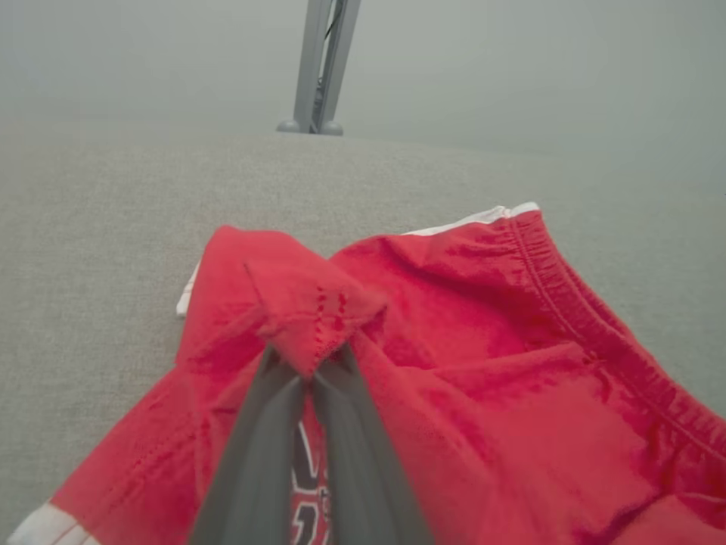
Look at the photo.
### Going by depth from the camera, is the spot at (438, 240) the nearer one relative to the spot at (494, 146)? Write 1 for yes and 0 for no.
1

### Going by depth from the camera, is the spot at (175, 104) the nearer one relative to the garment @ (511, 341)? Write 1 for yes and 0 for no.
0

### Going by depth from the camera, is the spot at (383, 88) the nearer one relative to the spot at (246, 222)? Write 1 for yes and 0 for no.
0

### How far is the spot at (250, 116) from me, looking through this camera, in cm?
Looking through the camera, the spot at (250, 116) is about 59.5 centimeters away.

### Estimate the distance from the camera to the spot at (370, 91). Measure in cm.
The spot at (370, 91) lies at roughly 62.4 centimeters from the camera.

